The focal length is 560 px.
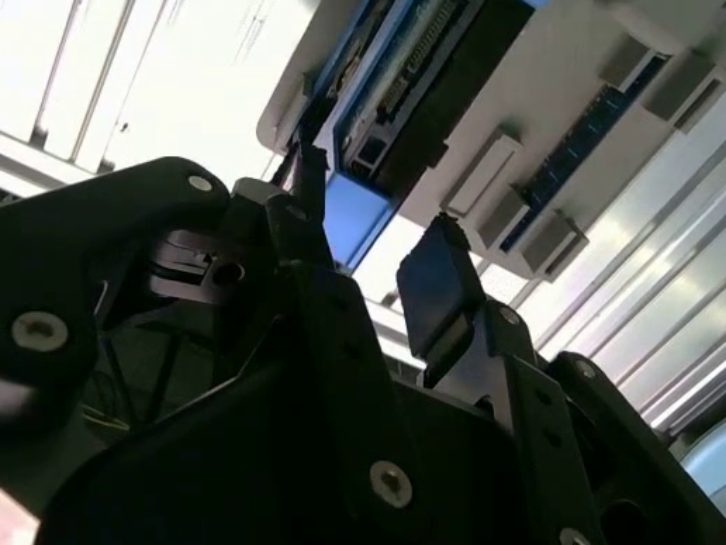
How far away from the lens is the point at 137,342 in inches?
53.26

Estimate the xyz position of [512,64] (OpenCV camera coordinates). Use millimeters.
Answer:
(80, -112, 297)

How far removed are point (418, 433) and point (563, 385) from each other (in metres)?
0.046

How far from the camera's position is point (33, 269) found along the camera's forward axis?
0.070m

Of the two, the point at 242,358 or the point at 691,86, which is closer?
the point at 242,358

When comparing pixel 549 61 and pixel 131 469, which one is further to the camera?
pixel 549 61

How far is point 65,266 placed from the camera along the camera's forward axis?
73mm

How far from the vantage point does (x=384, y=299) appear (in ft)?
1.274

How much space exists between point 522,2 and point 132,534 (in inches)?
5.66

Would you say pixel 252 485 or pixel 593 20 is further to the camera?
pixel 593 20

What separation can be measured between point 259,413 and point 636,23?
15.4 cm

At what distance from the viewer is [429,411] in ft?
0.290

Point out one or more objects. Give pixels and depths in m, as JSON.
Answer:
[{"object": "disk", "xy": [428, 65], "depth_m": 0.152}]

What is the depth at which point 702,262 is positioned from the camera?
390 millimetres

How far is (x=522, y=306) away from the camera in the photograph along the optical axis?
40.0 cm

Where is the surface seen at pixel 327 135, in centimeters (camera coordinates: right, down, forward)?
(-1.2, -4.6, 18.5)

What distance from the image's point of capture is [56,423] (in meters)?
0.064

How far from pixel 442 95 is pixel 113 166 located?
0.790 feet
